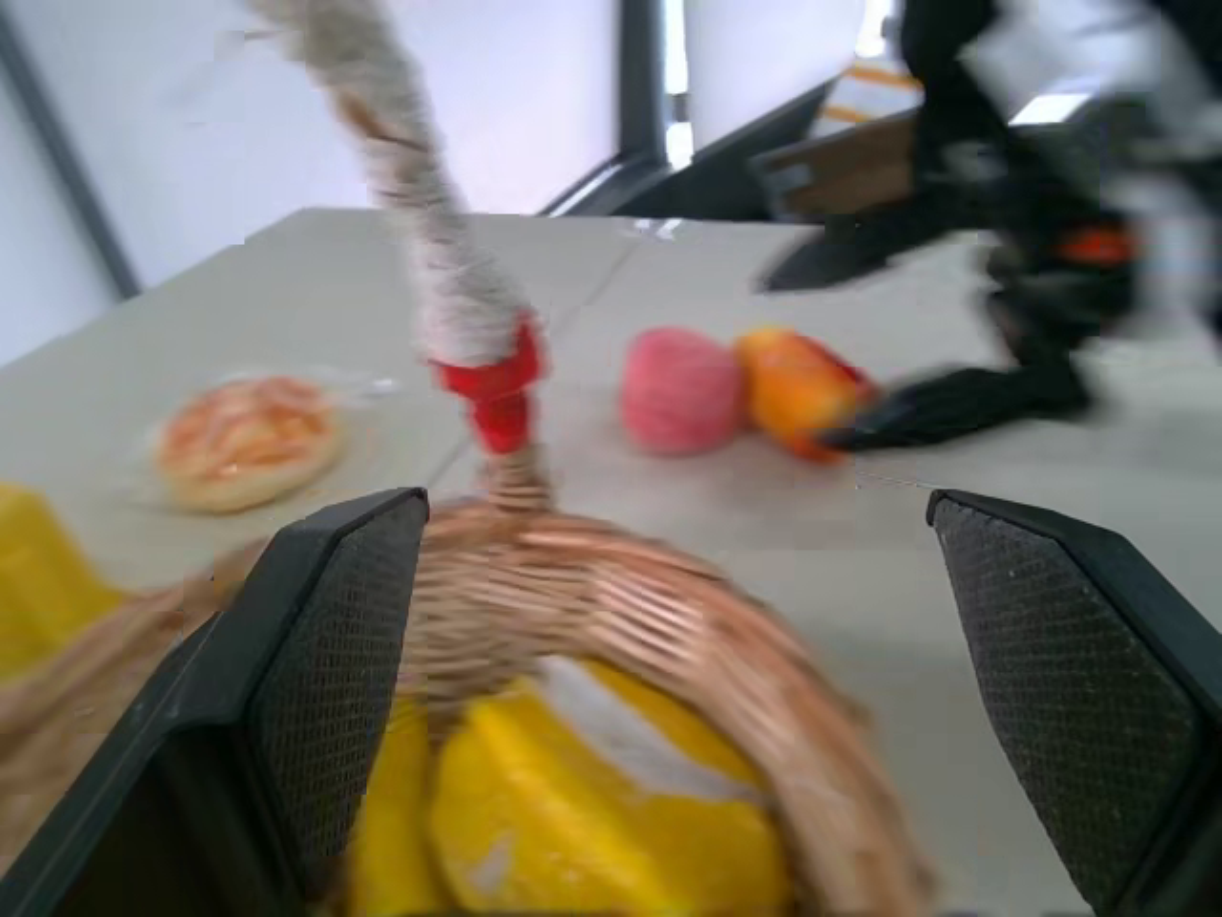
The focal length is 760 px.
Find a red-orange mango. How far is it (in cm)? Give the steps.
Location: (804, 384)
Edge pixels: (766, 435), (818, 343)
Apparent size = sqrt((818 - 766)**2 + (435 - 343)**2) = 106 px
True size ~ 5.0 cm
Depth = focal length * true size / apparent size = 760 * 5.0 / 106 = 35.8 cm
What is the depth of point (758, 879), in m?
0.169
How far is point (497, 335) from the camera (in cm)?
15.4
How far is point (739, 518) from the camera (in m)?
0.338
